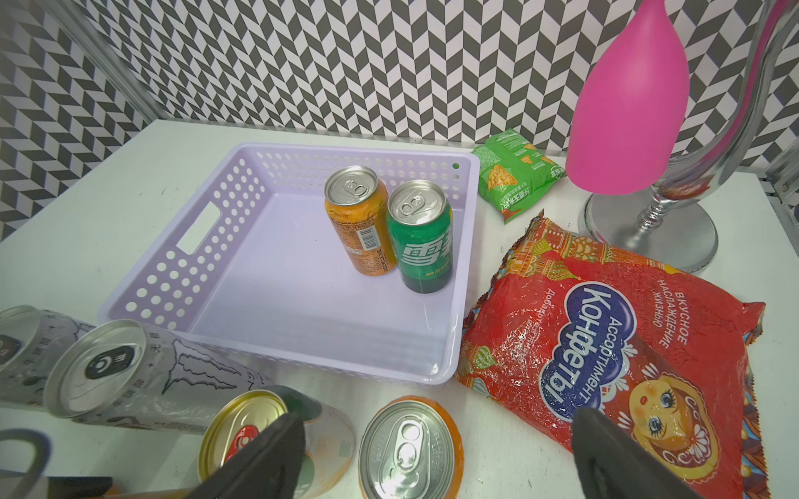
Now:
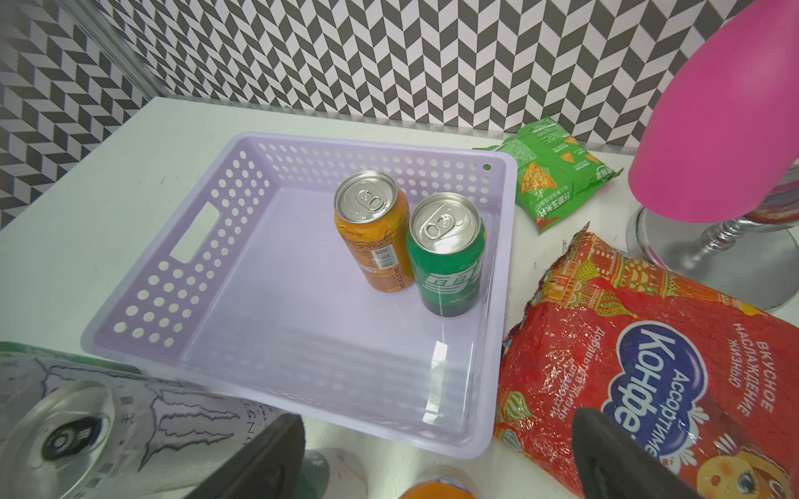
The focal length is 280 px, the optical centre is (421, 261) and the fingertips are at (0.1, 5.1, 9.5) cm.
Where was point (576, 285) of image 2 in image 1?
[532, 258]
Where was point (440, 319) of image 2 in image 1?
[420, 297]
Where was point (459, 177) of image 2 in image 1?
[433, 176]
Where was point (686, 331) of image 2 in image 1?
[620, 287]
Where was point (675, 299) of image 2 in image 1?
[612, 264]
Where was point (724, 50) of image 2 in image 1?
[611, 61]
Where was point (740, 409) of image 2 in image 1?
[662, 343]
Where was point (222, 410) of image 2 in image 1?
[227, 365]
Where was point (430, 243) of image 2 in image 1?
[405, 218]
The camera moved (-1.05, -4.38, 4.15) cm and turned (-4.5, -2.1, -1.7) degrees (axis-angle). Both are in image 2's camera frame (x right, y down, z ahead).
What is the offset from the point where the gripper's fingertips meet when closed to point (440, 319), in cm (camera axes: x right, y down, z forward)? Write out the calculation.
In image 1: (420, 297)
Lens distortion: small
Without the rotation = (420, 297) rotated by (4.5, 2.1, 1.7) degrees = (430, 275)
Parallax in y = 275 - 319 = -44 px
Pixels from centre = 275 - 261 = 14 px
Depth = (focal length × move down - pixels from centre × move ahead) / parallax = (280 × (-4.38) - 14 × 4.15) / (-44) = (-1226.4 - 58.1) / (-44) = -1284.5 / (-44) = 29.2 cm
Right of the camera ≈ 2.0 cm
Down from the camera ≈ 5.7 cm
From the fingertips = (right, down, depth) - fingertips = (2.0, 5.7, 29.2) - (0.1, 5.1, 9.5) = (1.9, 0.6, 19.7) cm
Is that point where the fingertips would close? no
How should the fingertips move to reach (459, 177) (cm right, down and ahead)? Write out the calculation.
In image 1: (433, 176)
Lens distortion: small
Without the rotation = (433, 176) rotated by (4.5, 2.1, 1.7) degrees = (447, 152)
Parallax in y = 152 - 177 = -25 px
Pixels from centre = 152 - 261 = -109 px
Depth = (focal length × move down - pixels from centre × move ahead) / parallax = (280 × (-4.38) - (-109) × 4.15) / (-25) = (-1226.4 - (-452.35)) / (-25) = -774.05 / (-25) = 31.0 cm
Right of the camera ≈ 4.3 cm
Down from the camera ≈ -8.7 cm
From the fingertips = (right, down, depth) - fingertips = (4.3, -8.7, 31.0) - (0.1, 5.1, 9.5) = (4.2, -13.8, 21.5) cm
Is that point where the fingertips would close? no
